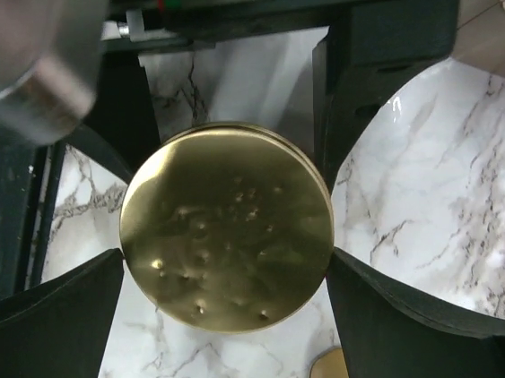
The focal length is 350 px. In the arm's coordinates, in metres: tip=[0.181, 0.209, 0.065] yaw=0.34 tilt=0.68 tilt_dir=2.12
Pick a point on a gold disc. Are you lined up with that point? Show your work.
Gold disc: at (227, 227)
Going straight down, the gripper lands at: (222, 257)
Error right in the image ≈ 0.005 m
Error up in the image ≈ 0.017 m
Image right, in the arm's axes = (cos(yaw), sin(yaw)) = (cos(0.34), sin(0.34)) = (0.943, 0.333)
Image up, in the arm's axes = (-sin(yaw), cos(yaw)) = (-0.333, 0.943)
Move = error right × image right + error up × image up = 0.005 × (0.943, 0.333) + 0.017 × (-0.333, 0.943) = (-0.001, 0.018) m
New position = tip + move = (0.181, 0.209) + (-0.001, 0.018) = (0.180, 0.227) m
Length of the move = √((-0.001)² + 0.018²) = 0.018 m
Lined up (within 0.02 m)? 0.018 < 0.02, so yes
